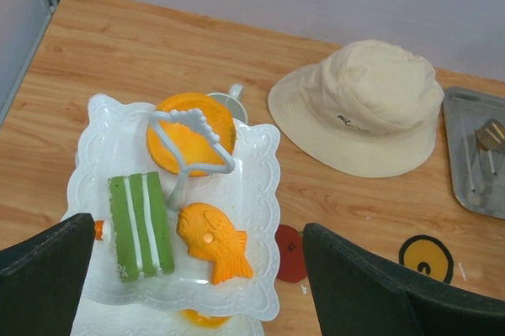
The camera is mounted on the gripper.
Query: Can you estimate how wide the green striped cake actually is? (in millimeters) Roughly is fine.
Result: The green striped cake measures 34 millimeters across.
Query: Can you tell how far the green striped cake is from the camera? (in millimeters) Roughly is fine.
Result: The scene depth at the green striped cake is 221 millimeters.
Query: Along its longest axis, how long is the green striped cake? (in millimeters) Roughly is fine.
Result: The actual length of the green striped cake is close to 65 millimeters.
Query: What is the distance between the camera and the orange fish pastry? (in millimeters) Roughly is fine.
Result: Along the camera's viewing axis, the orange fish pastry is 237 millimeters out.
